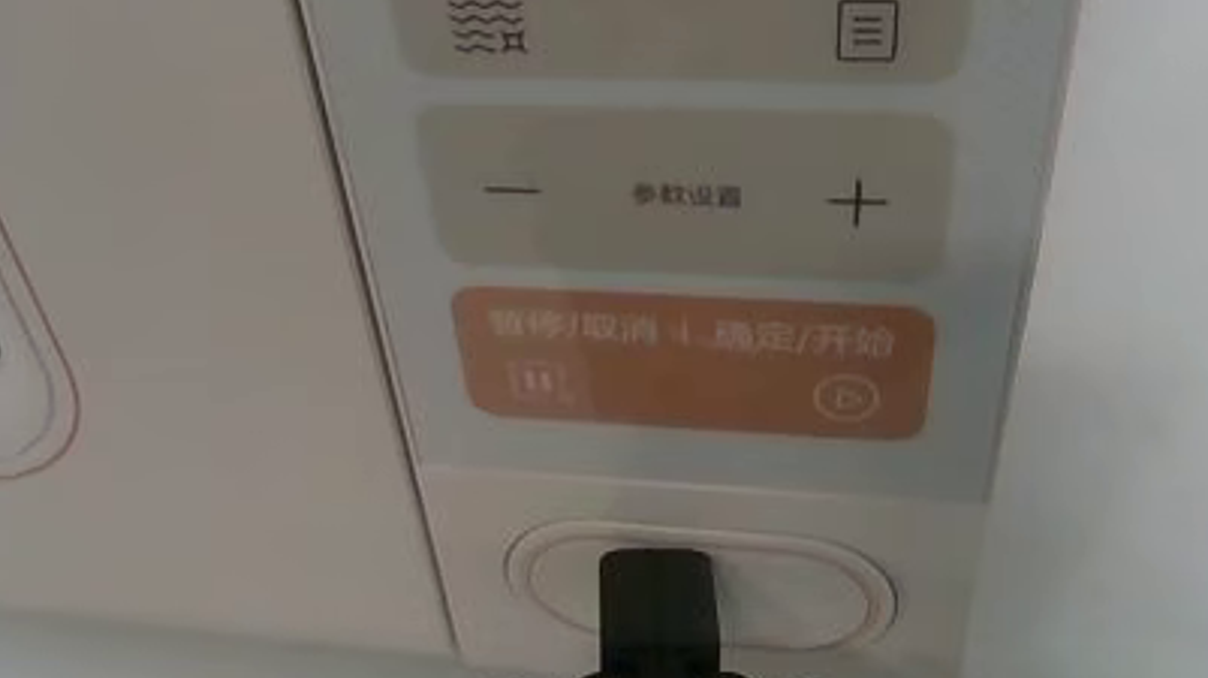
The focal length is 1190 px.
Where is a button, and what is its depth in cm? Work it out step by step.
Location: (694, 194)
Opposite edges: (433, 184), (948, 200)
Size in pixels = √((948 − 433)² + (200 − 184)²) = 515 px
Physical size ≈ 5.8 cm
Distance from the camera = focal length × physical size ÷ size in pixels = 1190 × 5.8 ÷ 515 = 13.4 cm
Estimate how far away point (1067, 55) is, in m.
0.116
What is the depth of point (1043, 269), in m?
0.293
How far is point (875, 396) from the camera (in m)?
0.146
